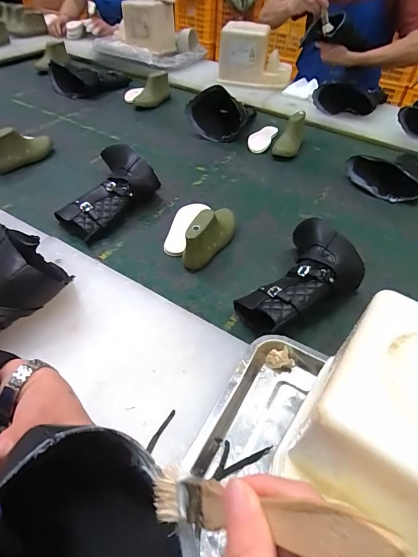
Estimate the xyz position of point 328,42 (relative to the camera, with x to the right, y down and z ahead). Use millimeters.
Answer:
(408, -803, 1190)

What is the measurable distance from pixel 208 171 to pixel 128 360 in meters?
0.582

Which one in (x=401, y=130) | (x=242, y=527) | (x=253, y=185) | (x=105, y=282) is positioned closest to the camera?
(x=242, y=527)

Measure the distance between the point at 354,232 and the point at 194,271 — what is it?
364 mm

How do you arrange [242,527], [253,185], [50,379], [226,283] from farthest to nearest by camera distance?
[253,185] > [226,283] > [50,379] > [242,527]

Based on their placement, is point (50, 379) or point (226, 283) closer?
point (50, 379)

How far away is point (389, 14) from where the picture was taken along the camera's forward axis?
121.9 cm

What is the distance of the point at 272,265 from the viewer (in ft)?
2.224

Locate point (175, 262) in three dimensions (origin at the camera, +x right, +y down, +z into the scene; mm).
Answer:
(-62, -30, 657)

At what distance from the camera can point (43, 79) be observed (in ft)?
4.049

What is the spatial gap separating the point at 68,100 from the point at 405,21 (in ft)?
3.820

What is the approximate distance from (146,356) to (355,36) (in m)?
1.295

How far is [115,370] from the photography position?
0.453 meters

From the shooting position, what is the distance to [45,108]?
3.516ft

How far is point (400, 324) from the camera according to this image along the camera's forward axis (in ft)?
0.965

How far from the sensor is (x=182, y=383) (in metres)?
0.439

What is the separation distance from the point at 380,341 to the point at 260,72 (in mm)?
1162

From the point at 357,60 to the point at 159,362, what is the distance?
1.273 m

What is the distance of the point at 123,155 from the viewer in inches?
29.55

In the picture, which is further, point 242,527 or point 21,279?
point 21,279

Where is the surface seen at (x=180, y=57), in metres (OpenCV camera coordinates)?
(-0.105, -0.832, 1.317)

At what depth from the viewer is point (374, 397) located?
254mm

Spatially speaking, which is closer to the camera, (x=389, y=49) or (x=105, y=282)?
(x=105, y=282)
